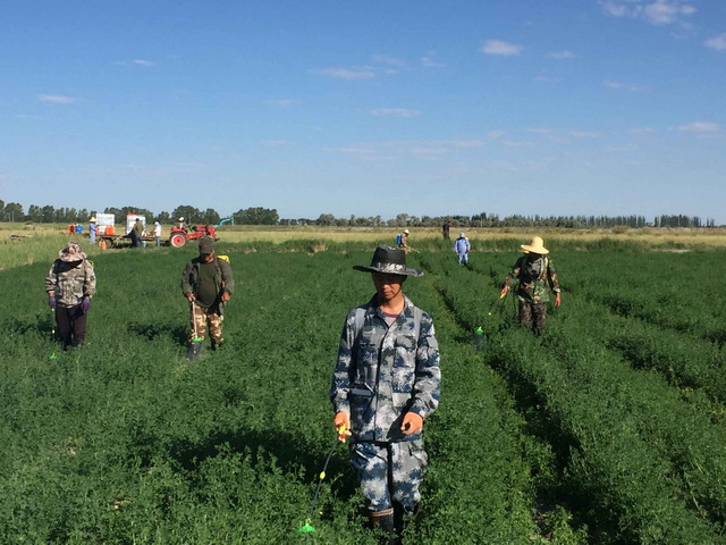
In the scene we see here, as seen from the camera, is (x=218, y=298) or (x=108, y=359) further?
(x=218, y=298)

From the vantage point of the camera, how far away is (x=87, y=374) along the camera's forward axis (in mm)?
9352

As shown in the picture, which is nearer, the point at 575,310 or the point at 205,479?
the point at 205,479

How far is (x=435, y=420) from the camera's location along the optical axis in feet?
23.6

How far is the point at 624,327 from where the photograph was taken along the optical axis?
14.9 m

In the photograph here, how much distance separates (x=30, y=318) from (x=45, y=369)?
561 centimetres

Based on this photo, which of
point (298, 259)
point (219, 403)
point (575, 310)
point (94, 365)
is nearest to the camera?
point (219, 403)

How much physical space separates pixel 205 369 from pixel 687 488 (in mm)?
6234

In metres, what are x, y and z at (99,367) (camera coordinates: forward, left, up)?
(9.78, 3.80, -1.36)

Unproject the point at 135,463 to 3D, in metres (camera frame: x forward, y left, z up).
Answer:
(6.38, 2.14, -1.79)

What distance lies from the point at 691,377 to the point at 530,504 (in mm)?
5514

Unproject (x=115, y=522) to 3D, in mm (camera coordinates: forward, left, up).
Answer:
(4891, 1784, -1800)

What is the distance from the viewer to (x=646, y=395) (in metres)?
9.05

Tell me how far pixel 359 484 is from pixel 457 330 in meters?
9.74

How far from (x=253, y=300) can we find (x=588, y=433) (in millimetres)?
12523

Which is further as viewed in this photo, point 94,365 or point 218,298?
point 218,298

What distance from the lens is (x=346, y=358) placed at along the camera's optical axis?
5094mm

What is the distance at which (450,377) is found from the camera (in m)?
9.52

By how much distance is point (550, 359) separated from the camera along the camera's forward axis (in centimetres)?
1094

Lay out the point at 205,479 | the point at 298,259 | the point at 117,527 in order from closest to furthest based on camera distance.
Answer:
the point at 117,527 < the point at 205,479 < the point at 298,259

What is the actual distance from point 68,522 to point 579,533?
13.5 feet

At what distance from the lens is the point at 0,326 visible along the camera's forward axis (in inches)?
537

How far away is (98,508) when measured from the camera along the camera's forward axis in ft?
15.8
